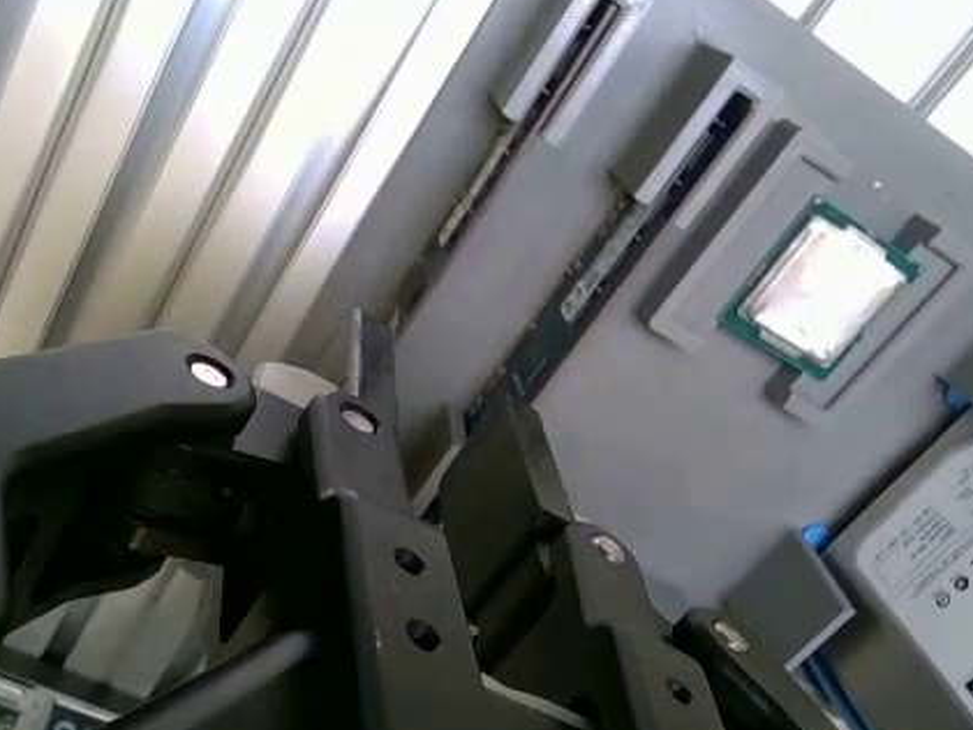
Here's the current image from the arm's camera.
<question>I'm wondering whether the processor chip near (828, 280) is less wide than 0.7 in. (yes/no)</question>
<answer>No</answer>
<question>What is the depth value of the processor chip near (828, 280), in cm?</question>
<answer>22.5</answer>
